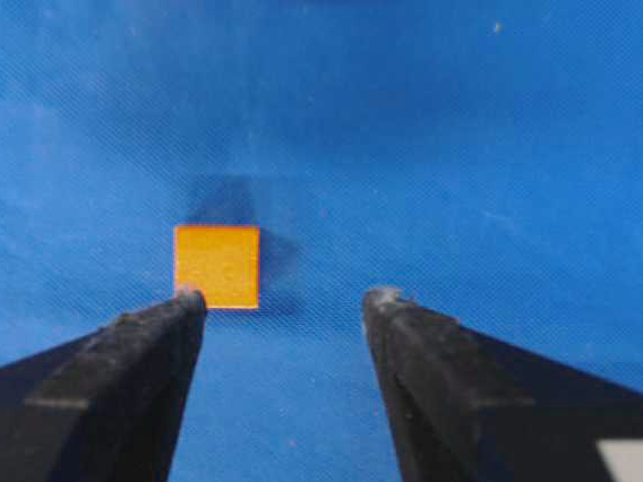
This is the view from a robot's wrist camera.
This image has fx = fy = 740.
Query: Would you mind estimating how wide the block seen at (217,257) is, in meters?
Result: To grasp the block seen at (217,257), the gripper must open about 0.025 meters.
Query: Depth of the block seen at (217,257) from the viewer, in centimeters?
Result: The block seen at (217,257) has a depth from the camera of 21.9 centimeters.
